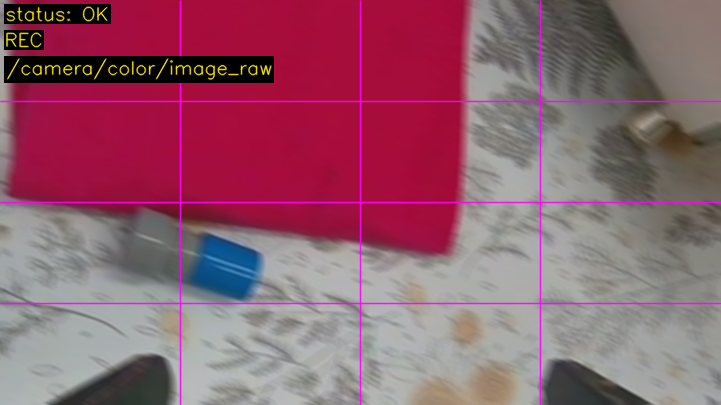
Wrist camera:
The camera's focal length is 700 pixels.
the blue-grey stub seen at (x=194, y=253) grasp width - 1.0 inches
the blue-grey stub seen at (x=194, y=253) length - 2.6 inches
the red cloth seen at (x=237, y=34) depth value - 14.7 inches
